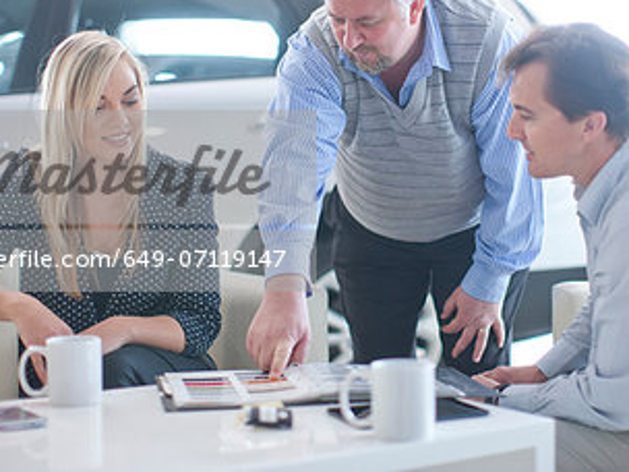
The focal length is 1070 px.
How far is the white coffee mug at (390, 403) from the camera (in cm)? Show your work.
Endpoints: (338, 399), (436, 399)
True size ~ 12.6 cm
Size in the image = 436 - 338 = 98 px
Depth = focal length * true size / size in the image = 1070 * 12.6 / 98 = 137.6 cm
